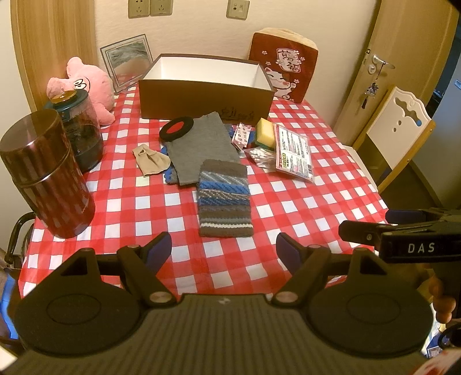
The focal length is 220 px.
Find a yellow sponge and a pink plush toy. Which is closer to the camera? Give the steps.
Yellow sponge: pixel (264, 128), depth ≈ 48.9 cm
Pink plush toy: pixel (88, 77), depth ≈ 42.2 cm
Compare the depths: 42.2 < 48.9
Answer: pink plush toy
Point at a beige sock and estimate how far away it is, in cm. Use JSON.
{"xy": [151, 161], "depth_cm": 43.1}
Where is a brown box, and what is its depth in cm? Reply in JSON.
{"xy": [194, 86], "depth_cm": 48.6}
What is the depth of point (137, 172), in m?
0.42
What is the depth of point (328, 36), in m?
0.78
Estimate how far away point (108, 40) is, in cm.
62.3
